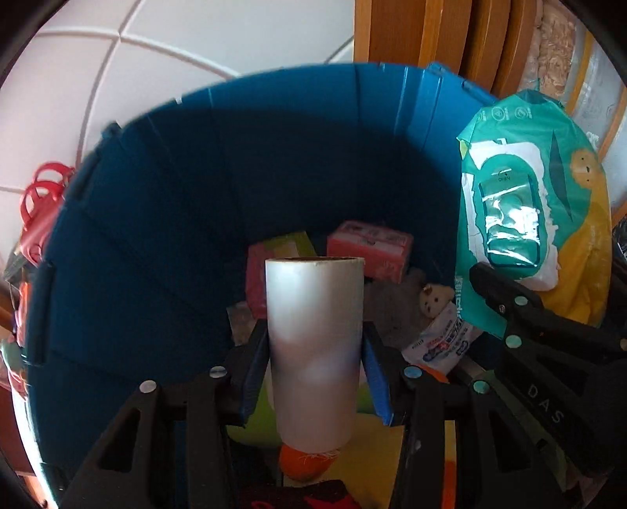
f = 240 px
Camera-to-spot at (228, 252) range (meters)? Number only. 0.395
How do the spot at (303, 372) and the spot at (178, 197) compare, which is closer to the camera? spot at (303, 372)
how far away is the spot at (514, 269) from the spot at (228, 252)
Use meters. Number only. 0.392
